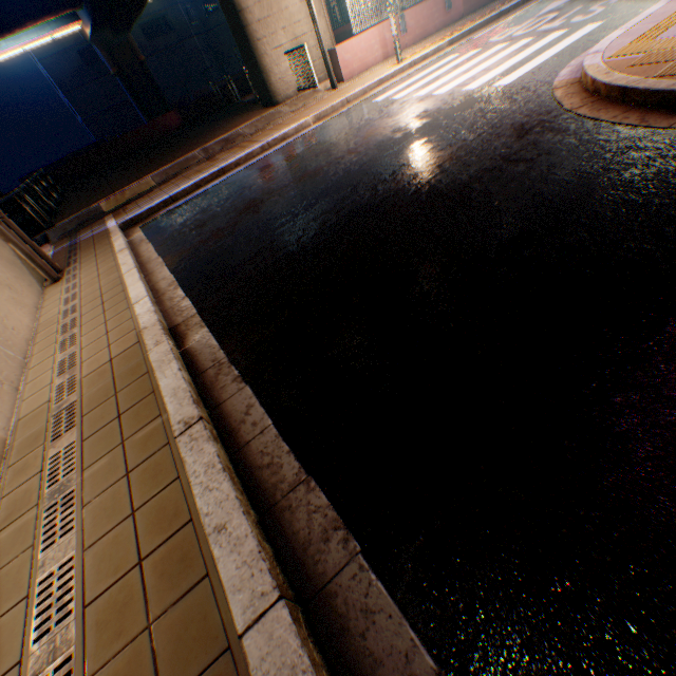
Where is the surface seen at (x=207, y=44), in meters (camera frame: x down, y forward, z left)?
(-38.51, 44.41, 17.14)

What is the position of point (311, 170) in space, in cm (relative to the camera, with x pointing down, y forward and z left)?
(-334, 673, 54)

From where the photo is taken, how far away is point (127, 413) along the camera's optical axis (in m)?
2.88

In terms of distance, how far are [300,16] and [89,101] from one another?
42.2 m

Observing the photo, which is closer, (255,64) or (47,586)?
(47,586)

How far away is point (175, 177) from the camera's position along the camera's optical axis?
9.95 metres

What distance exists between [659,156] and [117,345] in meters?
5.88

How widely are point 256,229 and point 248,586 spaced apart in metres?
4.94

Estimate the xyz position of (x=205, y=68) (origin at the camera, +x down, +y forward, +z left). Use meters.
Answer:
(-34.73, 43.50, 17.06)

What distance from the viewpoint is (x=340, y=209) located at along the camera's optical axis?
16.1ft

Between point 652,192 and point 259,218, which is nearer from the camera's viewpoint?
point 652,192

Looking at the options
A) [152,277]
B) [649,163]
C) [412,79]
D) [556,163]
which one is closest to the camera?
[649,163]

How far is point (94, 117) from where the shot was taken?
1694 inches

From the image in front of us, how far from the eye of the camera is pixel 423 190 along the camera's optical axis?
175 inches

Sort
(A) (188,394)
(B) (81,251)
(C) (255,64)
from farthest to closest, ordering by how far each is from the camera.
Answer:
(C) (255,64) > (B) (81,251) > (A) (188,394)

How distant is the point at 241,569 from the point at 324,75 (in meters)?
15.6

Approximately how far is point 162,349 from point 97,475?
1.31m

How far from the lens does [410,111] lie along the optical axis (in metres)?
7.33

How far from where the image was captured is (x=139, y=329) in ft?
12.8

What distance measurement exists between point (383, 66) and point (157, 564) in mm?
14781

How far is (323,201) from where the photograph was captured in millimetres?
5355

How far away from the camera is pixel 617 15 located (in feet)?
23.5

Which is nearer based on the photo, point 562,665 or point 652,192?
point 562,665
